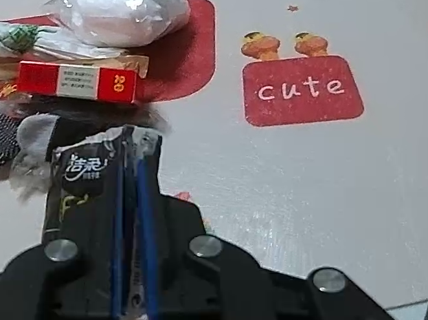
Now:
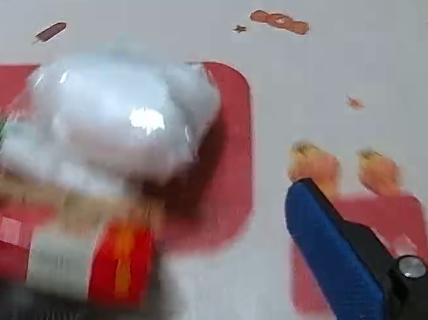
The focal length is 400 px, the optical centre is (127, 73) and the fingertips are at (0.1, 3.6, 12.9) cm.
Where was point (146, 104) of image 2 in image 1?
out of view
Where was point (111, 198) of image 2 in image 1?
[113, 58]
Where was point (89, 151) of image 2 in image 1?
[97, 32]
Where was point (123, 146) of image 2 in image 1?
[120, 19]
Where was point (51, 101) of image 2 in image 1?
[70, 3]
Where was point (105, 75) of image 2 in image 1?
out of view
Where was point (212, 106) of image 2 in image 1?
[183, 9]
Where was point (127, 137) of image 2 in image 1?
[122, 13]
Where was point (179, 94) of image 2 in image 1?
out of view
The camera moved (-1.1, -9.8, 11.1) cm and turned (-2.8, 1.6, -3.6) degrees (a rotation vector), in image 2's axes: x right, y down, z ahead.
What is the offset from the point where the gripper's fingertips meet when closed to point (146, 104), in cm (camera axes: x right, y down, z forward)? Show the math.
Match in image 1: out of view, so can't triangulate
Estimated depth: about 20.9 cm
Right of the camera = (x - centre x) * depth / focal length = (146 - 127) * 20.9 / 400 = 1.0 cm
Down from the camera = (y - centre y) * depth / focal length = (104 - 73) * 20.9 / 400 = 1.6 cm
From the fingertips = (right, down, depth) - fingertips = (1.0, 1.6, 20.9) - (0.1, 3.6, 12.9) = (0.9, -2.0, 8.0) cm
Between the fingers? no
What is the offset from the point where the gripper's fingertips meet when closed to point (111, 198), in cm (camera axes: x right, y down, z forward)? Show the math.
Match in image 1: (113, 58)
Lens distortion: small
Corrected for the turn = (113, 58) rotated by (2.8, -1.6, 3.6) degrees = (103, 37)
Parallax in y = 37 - 198 = -161 px
Pixels from centre = 37 - 73 = -36 px
Depth = (focal length * move down - pixels from centre * move ahead) / parallax = (400 * (-9.8) - (-36) * 11.1) / (-161) = (-3920 - (-399.6)) / (-161) = -3520.4 / (-161) = 21.9 cm
Right of the camera: about -0.9 cm
Down from the camera: about 7.1 cm
From the fingertips = (right, down, depth) - fingertips = (-0.9, 7.1, 21.9) - (0.1, 3.6, 12.9) = (-1.0, 3.5, 9.0) cm
Between the fingers? no
